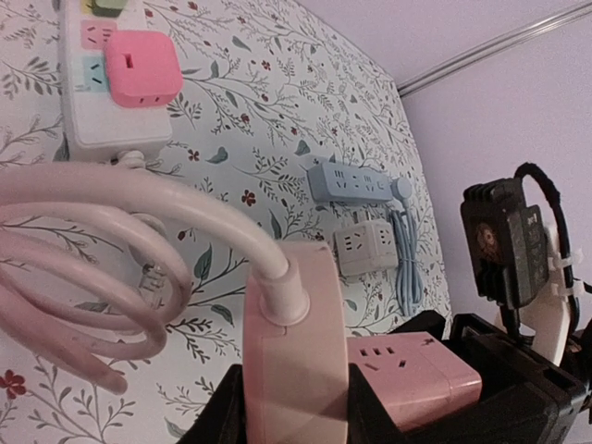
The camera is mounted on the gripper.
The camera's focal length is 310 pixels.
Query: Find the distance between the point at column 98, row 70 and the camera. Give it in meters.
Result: 0.187
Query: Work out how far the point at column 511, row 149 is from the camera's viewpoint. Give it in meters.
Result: 0.618
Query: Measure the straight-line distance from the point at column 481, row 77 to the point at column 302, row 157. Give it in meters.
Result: 0.636
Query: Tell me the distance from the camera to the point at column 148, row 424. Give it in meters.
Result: 0.176
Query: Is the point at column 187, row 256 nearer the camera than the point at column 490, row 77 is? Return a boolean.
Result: true
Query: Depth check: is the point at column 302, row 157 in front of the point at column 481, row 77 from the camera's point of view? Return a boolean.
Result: true
